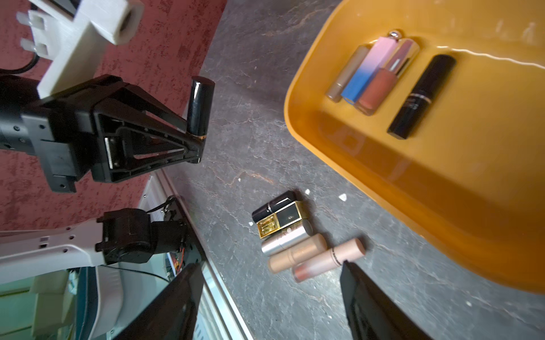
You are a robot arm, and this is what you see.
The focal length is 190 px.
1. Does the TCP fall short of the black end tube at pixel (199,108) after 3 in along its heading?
yes
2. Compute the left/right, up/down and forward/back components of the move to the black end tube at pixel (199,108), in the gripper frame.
left: 6.3 cm, up: 5.5 cm and forward: 11.2 cm
